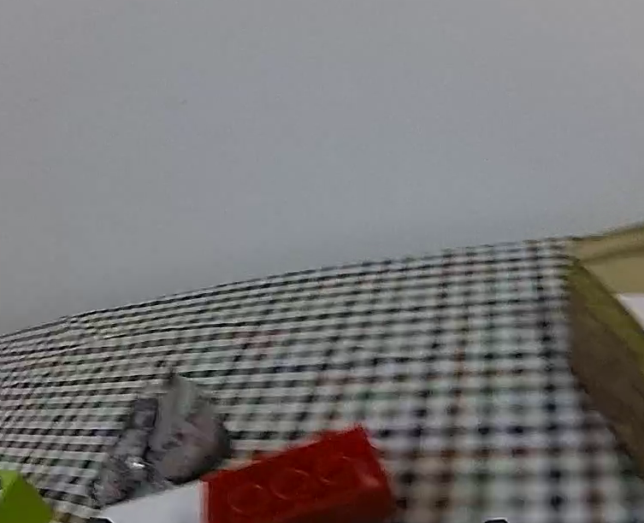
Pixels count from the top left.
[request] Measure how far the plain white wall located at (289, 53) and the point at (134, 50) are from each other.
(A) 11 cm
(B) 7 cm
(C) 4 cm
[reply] (A) 11 cm
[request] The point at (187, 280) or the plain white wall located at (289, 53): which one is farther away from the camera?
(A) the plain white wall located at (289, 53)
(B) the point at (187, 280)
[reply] (B) the point at (187, 280)
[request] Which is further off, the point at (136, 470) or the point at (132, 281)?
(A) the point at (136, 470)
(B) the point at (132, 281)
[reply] (B) the point at (132, 281)
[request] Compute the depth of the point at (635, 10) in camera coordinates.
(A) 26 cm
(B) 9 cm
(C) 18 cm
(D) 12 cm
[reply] (A) 26 cm
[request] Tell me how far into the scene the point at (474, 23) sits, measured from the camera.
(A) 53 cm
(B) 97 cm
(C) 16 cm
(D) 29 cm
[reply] (D) 29 cm
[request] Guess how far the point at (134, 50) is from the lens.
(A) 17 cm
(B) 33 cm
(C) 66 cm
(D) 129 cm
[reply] (B) 33 cm
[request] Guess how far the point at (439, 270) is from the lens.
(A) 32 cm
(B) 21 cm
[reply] (A) 32 cm
